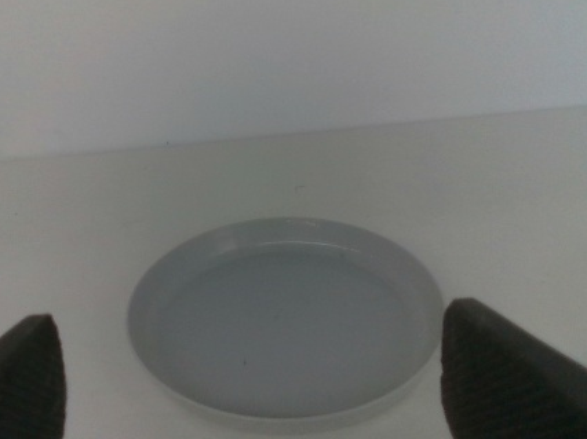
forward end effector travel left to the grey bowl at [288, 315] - 9.0 inches.
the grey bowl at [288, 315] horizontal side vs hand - Right.
